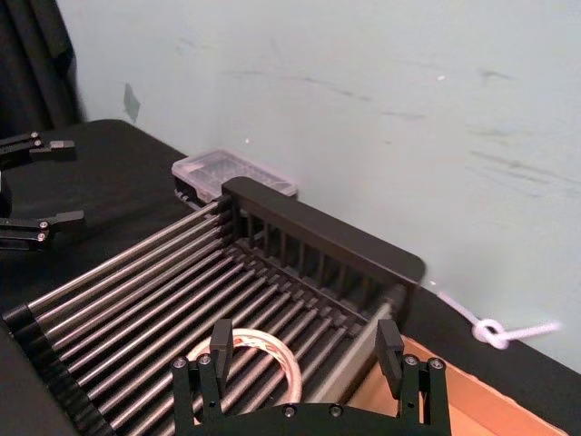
**Question:** Depth estimate for the spot at pixel <513, 70>, please. Measure in centimetres. Round it.
**Answer:** That's 25 centimetres.

**Question:** is the spot at pixel <95, 235> further away than 21 centimetres from cam
True or false?
**Answer:** true

**Question:** Could you work out the distance between the spot at pixel <14, 327> and the spot at pixel <544, 327>? Measure in centimetres. Round it.
**Answer:** My estimate is 42 centimetres.

**Question:** checking depth order, the spot at pixel <544, 327> or the spot at pixel <14, 327> nearer the camera?
**Answer:** Should be the spot at pixel <14, 327>.

